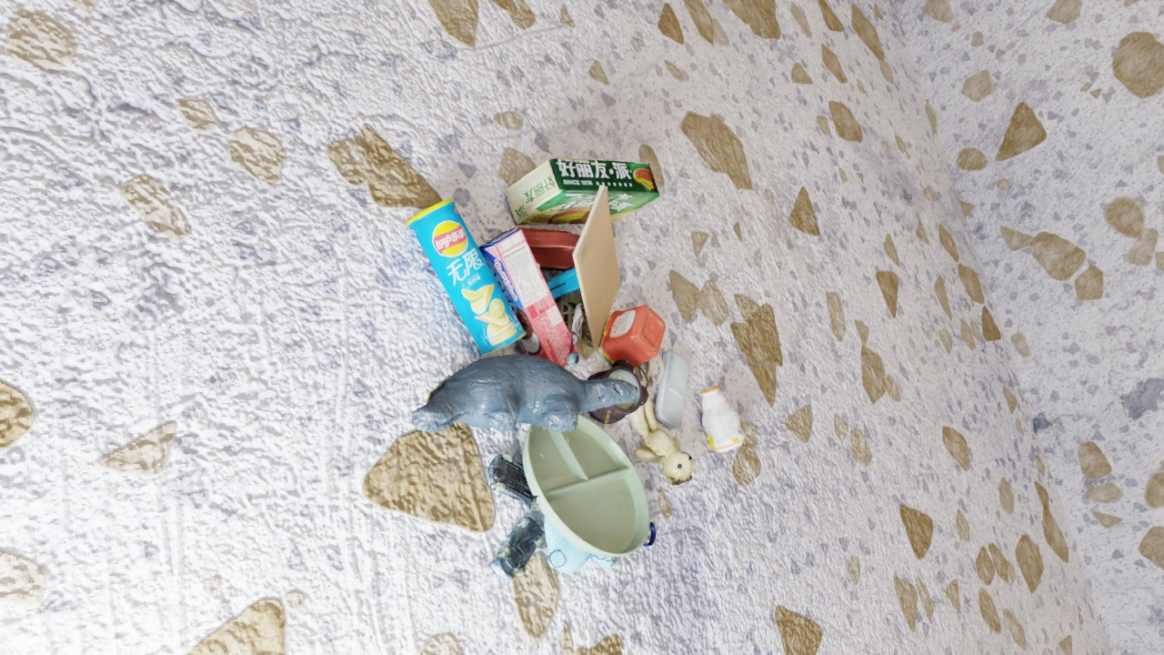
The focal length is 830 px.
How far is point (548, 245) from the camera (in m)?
1.223
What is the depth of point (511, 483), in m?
1.097
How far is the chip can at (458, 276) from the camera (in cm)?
113.5
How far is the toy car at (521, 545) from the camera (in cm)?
108.0
